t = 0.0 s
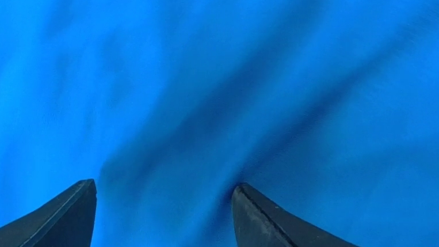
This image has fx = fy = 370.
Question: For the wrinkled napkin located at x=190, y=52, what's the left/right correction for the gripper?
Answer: Should be 0.4 in to the right.

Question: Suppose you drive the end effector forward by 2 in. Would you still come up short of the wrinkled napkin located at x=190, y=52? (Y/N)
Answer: N

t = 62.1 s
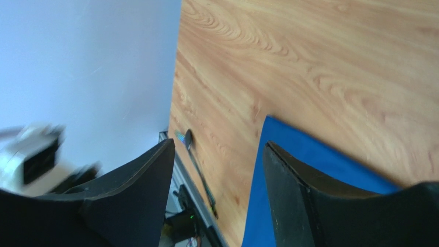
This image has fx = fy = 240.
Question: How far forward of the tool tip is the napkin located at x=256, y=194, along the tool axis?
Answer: 2.2 in or so.

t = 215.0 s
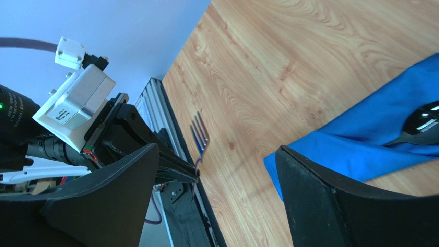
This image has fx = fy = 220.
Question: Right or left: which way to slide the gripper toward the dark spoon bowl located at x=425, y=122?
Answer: The answer is right.

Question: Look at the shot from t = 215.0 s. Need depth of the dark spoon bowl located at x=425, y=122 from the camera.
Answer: 8.8 in, roughly.

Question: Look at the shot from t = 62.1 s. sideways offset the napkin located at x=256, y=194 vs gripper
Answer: 2.4 in to the right.

